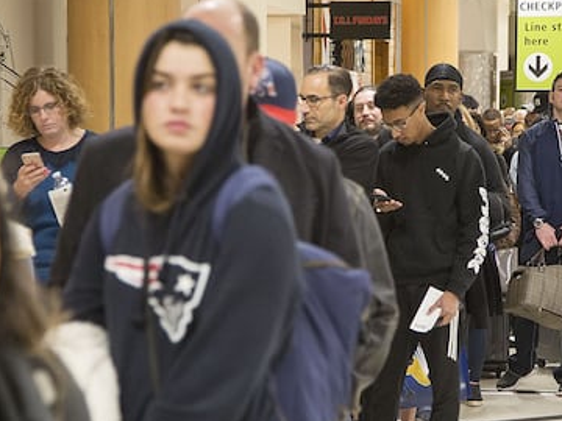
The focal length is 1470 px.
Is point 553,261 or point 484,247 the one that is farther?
point 553,261

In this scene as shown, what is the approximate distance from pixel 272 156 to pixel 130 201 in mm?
559

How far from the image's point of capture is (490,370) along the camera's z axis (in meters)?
10.0

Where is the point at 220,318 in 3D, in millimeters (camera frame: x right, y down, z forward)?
(-98, 177, 2386)

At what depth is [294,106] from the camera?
12.2 ft

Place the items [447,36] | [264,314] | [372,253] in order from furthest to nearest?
[447,36] → [372,253] → [264,314]

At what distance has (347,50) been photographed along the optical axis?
59.9 feet

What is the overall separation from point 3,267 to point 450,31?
1779 centimetres

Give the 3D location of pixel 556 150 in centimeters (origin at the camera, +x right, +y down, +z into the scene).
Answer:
(172, -37, 921)

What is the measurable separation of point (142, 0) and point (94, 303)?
639 centimetres

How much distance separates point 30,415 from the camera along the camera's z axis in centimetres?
201

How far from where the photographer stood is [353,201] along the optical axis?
3862 mm

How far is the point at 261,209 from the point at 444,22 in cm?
1721

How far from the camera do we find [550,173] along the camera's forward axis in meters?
9.21

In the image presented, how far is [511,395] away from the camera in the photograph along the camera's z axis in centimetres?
933

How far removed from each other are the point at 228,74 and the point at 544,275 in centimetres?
622

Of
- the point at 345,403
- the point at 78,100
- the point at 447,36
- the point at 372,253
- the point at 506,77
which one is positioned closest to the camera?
the point at 345,403

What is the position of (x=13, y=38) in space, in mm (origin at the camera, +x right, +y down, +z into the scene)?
(-1630, -1051, 8919)

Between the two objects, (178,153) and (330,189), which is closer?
(178,153)

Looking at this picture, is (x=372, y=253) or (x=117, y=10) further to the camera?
(x=117, y=10)

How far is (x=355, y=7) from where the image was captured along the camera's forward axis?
1529cm

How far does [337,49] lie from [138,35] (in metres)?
7.93

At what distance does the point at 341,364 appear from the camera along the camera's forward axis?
2.81 metres
